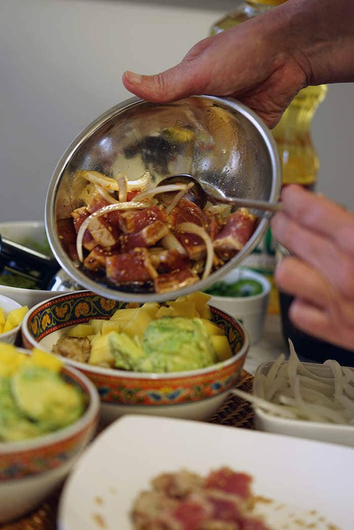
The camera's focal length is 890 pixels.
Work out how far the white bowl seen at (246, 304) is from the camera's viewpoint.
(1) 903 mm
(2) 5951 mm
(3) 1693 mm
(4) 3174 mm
1
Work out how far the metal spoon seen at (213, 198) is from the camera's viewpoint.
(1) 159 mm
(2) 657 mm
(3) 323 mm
2
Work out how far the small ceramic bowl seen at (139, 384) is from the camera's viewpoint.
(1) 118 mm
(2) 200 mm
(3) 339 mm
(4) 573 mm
4
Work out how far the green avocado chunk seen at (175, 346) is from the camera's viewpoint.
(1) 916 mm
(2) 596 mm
2
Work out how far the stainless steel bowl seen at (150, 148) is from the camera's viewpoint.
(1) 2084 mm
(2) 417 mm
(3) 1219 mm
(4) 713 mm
4
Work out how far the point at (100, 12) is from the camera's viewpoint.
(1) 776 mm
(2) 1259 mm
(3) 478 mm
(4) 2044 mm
2
